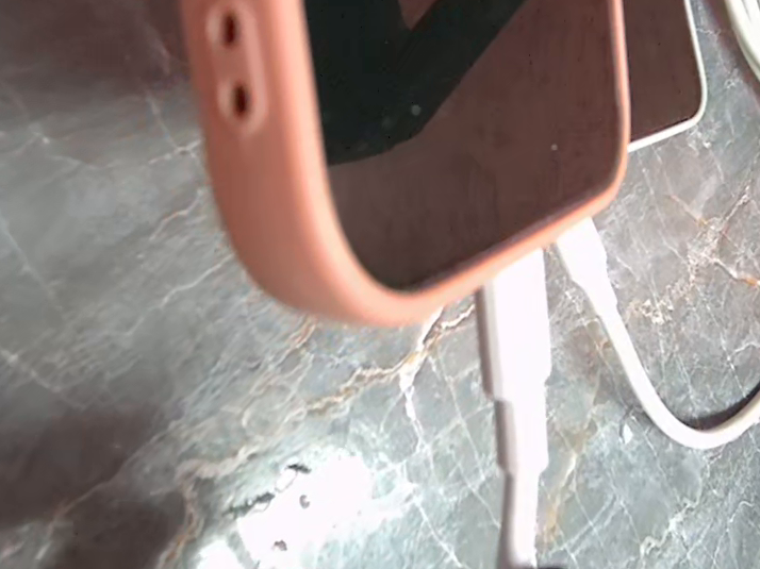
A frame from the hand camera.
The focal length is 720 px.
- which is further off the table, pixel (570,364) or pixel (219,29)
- pixel (219,29)
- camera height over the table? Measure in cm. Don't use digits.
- twelve centimetres
